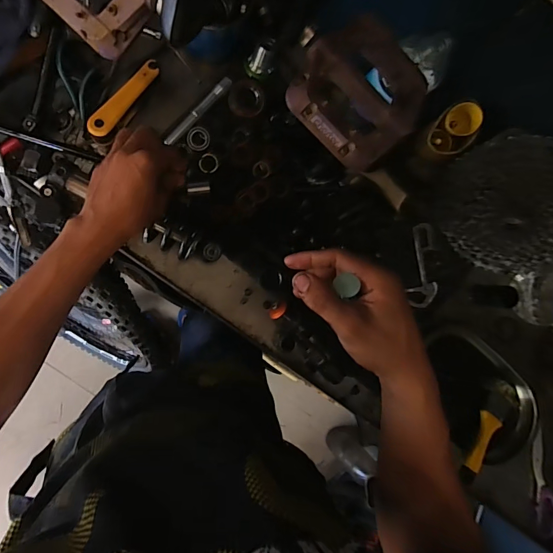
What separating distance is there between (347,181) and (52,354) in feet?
3.861

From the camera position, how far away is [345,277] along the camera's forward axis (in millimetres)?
350

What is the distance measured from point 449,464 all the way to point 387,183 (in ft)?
1.136

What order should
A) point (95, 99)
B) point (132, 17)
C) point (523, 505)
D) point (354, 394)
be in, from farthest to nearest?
point (523, 505) > point (354, 394) > point (95, 99) > point (132, 17)

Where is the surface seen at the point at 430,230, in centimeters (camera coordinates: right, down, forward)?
(22.6, -7.2, 61.3)

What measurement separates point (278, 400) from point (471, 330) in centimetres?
97.4

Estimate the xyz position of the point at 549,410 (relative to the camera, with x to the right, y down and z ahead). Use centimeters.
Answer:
(42.0, 20.6, 67.5)

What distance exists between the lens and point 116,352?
116.4 centimetres

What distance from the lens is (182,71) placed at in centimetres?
52.8

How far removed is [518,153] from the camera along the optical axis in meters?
0.511

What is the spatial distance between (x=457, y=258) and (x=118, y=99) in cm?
54.3

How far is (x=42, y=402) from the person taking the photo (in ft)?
4.038

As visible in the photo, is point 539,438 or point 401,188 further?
point 539,438

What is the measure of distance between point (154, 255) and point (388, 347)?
0.329m

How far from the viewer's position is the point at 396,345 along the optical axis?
0.335 meters

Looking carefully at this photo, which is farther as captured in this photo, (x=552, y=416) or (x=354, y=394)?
(x=552, y=416)

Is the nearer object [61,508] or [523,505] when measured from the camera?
[61,508]

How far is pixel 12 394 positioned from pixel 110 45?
0.985ft

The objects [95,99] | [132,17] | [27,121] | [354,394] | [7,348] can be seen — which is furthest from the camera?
[354,394]

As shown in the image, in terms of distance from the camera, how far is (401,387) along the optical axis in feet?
1.134

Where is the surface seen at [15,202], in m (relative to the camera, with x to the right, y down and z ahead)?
(-0.356, -0.102, 0.483)

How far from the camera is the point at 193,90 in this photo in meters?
0.533

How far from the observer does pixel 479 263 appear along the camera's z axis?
62.8 cm
